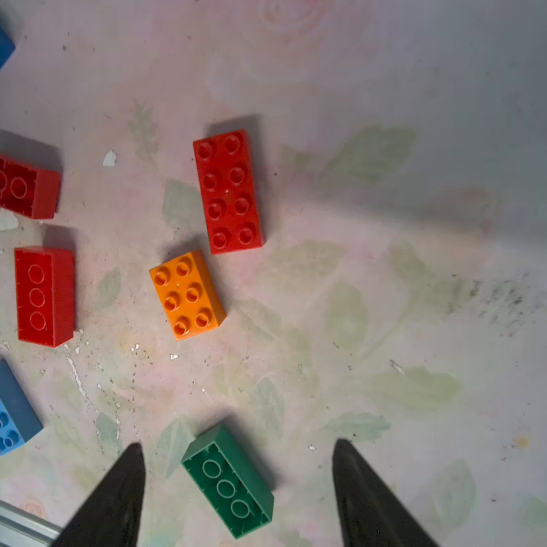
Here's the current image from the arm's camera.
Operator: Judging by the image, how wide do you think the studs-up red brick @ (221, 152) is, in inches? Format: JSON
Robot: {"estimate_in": 1.3}
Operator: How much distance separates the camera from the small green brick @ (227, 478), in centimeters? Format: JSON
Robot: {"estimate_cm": 21.7}
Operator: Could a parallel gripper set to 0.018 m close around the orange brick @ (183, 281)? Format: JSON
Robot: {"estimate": false}
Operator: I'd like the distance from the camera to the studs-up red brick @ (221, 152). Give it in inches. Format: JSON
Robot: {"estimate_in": 7.5}
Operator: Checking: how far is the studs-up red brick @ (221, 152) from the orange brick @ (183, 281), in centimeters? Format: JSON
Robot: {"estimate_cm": 7.8}
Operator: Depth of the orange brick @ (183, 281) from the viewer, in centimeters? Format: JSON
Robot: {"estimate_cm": 20.8}
